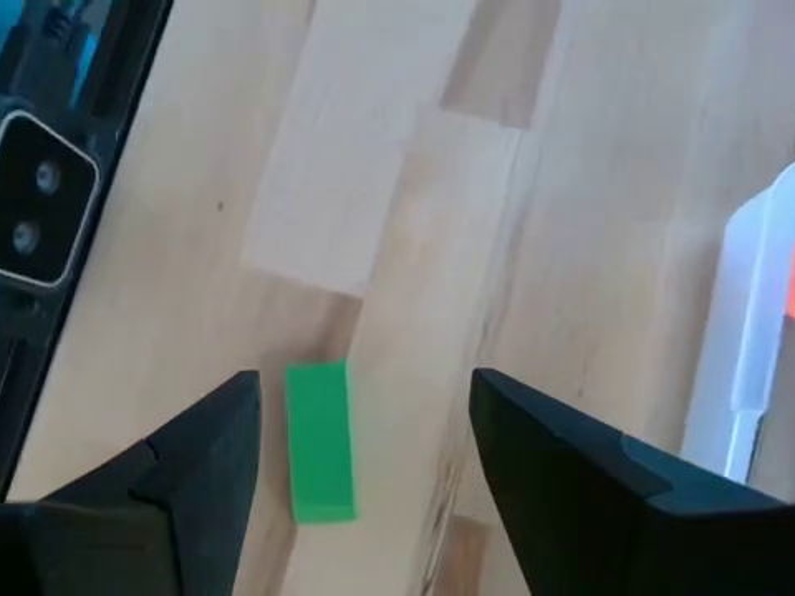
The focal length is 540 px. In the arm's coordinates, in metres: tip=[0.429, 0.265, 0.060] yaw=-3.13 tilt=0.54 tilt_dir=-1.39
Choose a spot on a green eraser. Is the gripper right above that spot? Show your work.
Green eraser: at (318, 386)
Spot straight below the gripper: (375, 393)
Error right in the picture ≈ -0.018 m
Error up in the picture ≈ 0.002 m
Picture right, in the arm's axes = (cos(yaw), sin(yaw)) = (cos(-3.13), sin(-3.13)) = (-1.000, -0.012)
Picture up, in the arm's axes = (-sin(yaw), cos(yaw)) = (0.012, -1.000)
Move = error right × picture right + error up × picture up = -0.018 × (-1.000, -0.012) + 0.002 × (0.012, -1.000) = (0.018, -0.002) m
Target = tip + move = (0.429, 0.265) + (0.018, -0.002) = (0.447, 0.263) m
Length of the move = √(0.018² + (-0.002)²) = 0.018 m
Lined up (within 0.02 m)? 0.018 < 0.02, so yes
